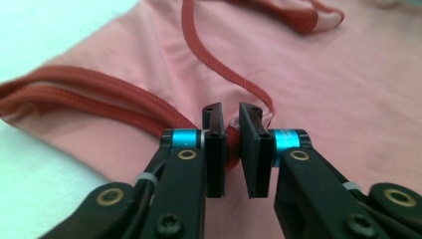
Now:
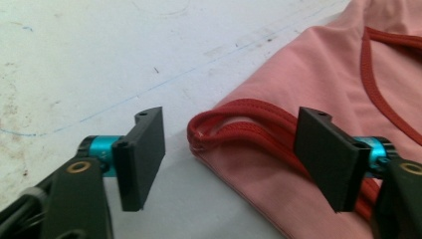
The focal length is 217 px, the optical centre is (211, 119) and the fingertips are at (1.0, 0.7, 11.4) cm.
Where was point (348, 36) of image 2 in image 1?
[169, 0]
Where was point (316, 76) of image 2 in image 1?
[134, 36]
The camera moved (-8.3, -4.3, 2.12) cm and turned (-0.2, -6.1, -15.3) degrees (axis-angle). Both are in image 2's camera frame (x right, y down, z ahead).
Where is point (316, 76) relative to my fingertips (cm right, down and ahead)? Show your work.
Match in image 1: (134, 36)
Lens distortion: small
With the camera's turn undone = (134, 36) rotated by (0.2, 6.1, 15.3) degrees = (183, 23)
Disparity in x = 183 - 316 = -133 px
Pixels from centre = 183 - 211 = -28 px
Depth = (focal length * move right - pixels from centre * move ahead) / disparity = (217 * (-8.3) - (-28) * 2.12) / (-133) = (-1801.1 - (-59.36)) / (-133) = -1741.74 / (-133) = 13.1 cm
Right of the camera = (x - centre x) * depth / focal length = (316 - 211) * 13.1 / 217 = 6.3 cm
Down from the camera = (y - centre y) * depth / focal length = (76 - 119) * 13.1 / 217 = -2.6 cm
Offset = (right, down, depth) - fingertips = (6.3, -2.6, 13.1) - (1.0, 0.7, 11.4) = (5.3, -3.3, 1.7) cm
Between the fingers? no
